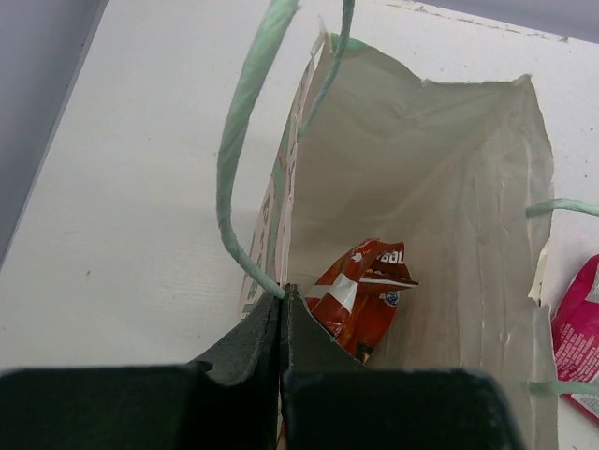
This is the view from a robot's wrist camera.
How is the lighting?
Dim and fairly even
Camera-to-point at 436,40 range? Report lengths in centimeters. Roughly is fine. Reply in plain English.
It's about 52 centimeters away.
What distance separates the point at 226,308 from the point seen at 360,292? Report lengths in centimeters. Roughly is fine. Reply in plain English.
The distance is about 19 centimeters.
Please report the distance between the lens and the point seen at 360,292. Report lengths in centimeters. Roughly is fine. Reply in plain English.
Looks like 24 centimeters.
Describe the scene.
An open, pale paper bag with light green handles is on a white surface, with a shiny orange-red and brown packet inside it. A dark gripper reaches in from the bottom edge near one handle. Part of a pink packet shows at the right.
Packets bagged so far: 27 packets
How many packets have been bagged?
27 packets have been bagged so far.
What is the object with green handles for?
Carrying items
